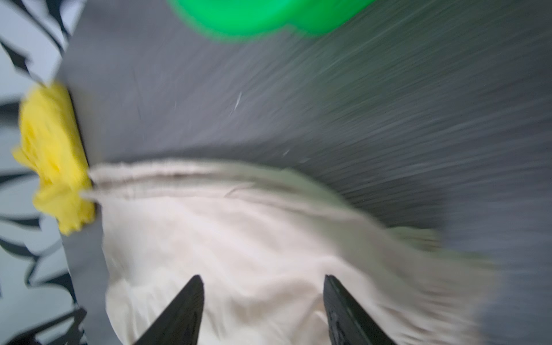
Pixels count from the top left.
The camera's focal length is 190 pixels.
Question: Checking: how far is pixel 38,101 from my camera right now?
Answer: Depth: 39.5 cm.

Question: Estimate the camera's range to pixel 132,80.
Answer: Depth: 29.3 cm.

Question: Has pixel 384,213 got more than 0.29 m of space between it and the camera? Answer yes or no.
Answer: No.

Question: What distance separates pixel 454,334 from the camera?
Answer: About 12.6 cm from the camera.

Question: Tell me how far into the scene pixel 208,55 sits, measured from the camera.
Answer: I'd say 21.0 cm.

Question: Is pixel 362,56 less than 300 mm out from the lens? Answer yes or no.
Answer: Yes.

